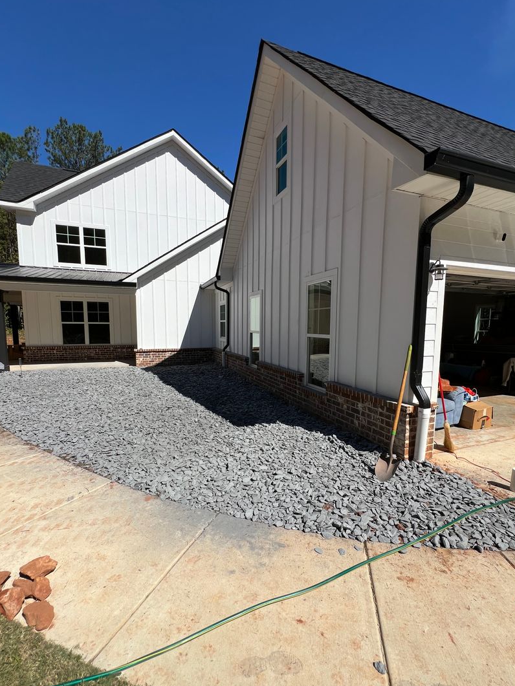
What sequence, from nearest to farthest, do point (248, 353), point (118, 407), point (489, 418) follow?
point (489, 418) < point (118, 407) < point (248, 353)

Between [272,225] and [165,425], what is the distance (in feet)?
17.2

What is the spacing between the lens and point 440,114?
6.28m

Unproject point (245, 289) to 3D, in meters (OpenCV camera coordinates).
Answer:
(-0.36, -1.54, 10.20)

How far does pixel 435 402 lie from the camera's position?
14.1ft

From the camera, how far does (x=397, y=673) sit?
179 centimetres

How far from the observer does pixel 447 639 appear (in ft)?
6.53

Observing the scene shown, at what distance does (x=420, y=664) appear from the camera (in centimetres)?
183

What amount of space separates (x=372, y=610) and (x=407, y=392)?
2647 mm

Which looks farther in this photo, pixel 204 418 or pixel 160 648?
pixel 204 418

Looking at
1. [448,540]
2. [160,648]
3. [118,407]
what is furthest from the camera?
[118,407]

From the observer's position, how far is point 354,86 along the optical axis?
575 centimetres

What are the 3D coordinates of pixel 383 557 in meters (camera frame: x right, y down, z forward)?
(1.03, 1.76, 2.72)

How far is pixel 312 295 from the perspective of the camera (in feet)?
21.7

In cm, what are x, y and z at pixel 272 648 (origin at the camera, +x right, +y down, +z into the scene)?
(9, 179, 192)

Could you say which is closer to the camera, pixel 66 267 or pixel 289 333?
pixel 289 333

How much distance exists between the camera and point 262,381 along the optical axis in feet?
28.8

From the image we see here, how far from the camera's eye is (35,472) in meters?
4.18

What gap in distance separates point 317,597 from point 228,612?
24.7 inches

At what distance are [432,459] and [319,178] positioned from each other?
4935 millimetres

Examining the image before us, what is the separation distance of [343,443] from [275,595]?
281cm

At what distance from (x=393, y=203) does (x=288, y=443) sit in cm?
357

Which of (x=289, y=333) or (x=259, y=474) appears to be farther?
(x=289, y=333)
